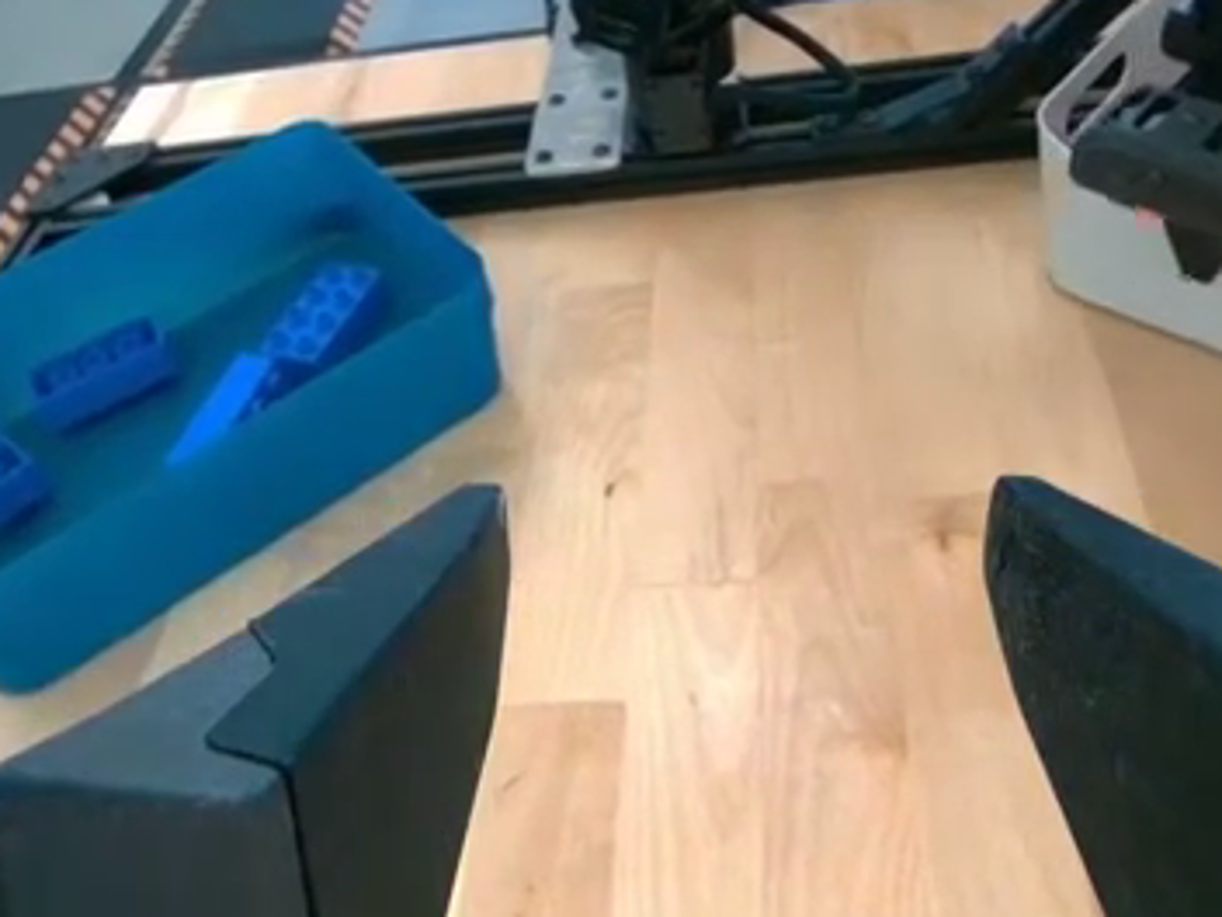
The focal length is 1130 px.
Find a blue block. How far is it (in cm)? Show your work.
Pixel: (91, 380)
Edge pixels: (35, 408), (168, 341)
Span in the image = sqrt((168 - 35)**2 + (408 - 341)**2) = 149 px
Actual span ~ 6.5 cm
Depth = focal length * actual span / span in the image = 1130 * 6.5 / 149 = 49.3 cm
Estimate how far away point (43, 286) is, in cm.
51.6
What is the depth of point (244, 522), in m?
0.443
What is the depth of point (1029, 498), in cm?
10.0
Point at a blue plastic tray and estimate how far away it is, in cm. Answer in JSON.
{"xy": [15, 602], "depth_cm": 39.4}
